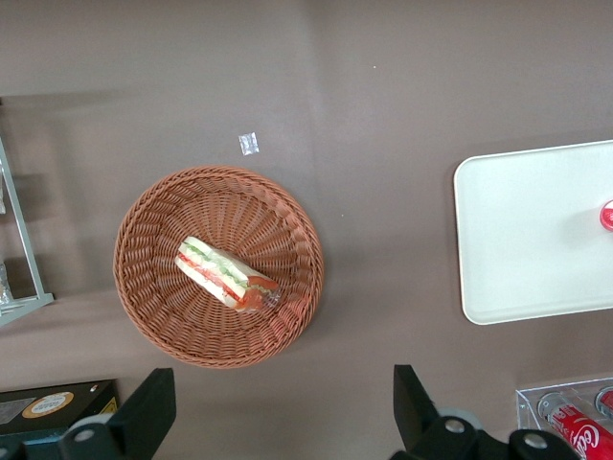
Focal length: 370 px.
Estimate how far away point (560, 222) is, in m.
0.58
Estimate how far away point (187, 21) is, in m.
0.53
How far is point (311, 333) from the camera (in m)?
0.60
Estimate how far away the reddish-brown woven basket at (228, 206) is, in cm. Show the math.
True span: about 29.4 cm
Edges: (114, 267), (322, 267)
Span in pixels = 322 - 114 = 208 px
Depth = focal length * true span / span in pixels = 370 * 29.4 / 208 = 52.3 cm
